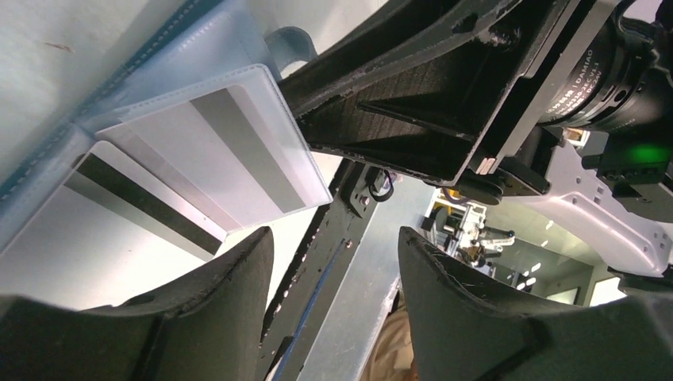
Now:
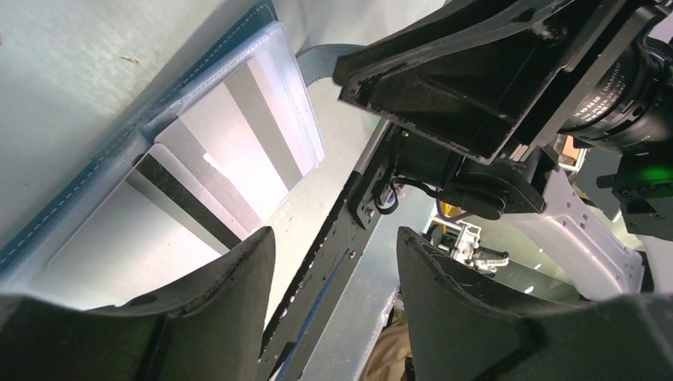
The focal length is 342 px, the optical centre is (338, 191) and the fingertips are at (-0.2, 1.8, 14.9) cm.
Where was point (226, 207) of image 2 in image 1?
[196, 206]
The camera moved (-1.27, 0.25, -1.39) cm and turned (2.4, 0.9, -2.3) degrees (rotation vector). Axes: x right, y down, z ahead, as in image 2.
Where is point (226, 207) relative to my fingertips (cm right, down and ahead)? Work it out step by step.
Match in image 1: (196, 206)
Lens distortion: small
Without the rotation = (196, 206) rotated by (-2.4, -0.9, 2.3) degrees = (189, 215)
Shift in x = 189 - 226 = -37 px
Pixels from centre = 189 - 338 = -149 px
Depth = (focal length * move right - pixels from centre * move ahead) / shift = (342 * (-1.27) - (-149) * (-1.39)) / (-37) = (-434.34 - 207.11) / (-37) = -641.45 / (-37) = 17.3 cm
Right of the camera = (x - centre x) * depth / focal length = (226 - 338) * 17.3 / 342 = -5.7 cm
Down from the camera = (y - centre y) * depth / focal length = (207 - 191) * 17.3 / 342 = 0.8 cm
From the fingertips = (right, down, depth) - fingertips = (-5.7, 0.8, 17.3) - (-0.2, 1.8, 14.9) = (-5.5, -1.0, 2.4) cm
If I closed now, would that point be between the fingertips? no
